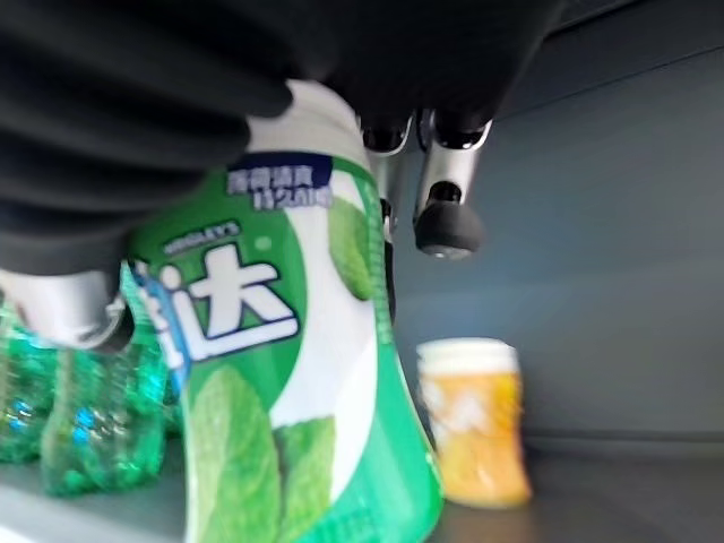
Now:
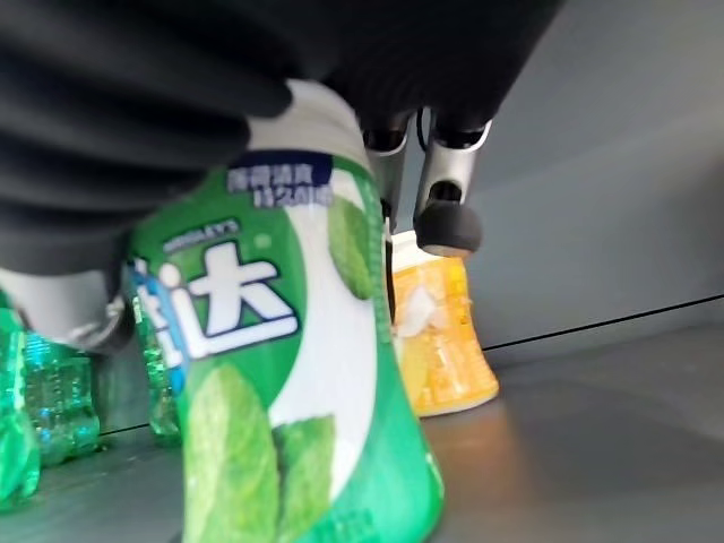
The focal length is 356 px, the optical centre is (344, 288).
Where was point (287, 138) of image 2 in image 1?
moved
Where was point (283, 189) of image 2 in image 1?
moved
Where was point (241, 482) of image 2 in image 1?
moved
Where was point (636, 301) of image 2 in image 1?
[667, 418]
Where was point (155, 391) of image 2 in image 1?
hidden
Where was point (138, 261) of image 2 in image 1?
on the gripper
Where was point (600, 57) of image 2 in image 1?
[673, 178]
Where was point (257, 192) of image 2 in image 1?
moved
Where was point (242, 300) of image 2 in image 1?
moved
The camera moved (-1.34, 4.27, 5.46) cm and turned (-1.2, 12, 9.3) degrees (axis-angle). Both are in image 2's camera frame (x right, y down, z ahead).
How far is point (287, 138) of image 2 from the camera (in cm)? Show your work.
In image 1: it moved, so can't triangulate
Depth by eye: about 6.2 cm
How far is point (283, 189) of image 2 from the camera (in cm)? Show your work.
In image 1: it moved, so can't triangulate
Depth by eye: about 6.2 cm
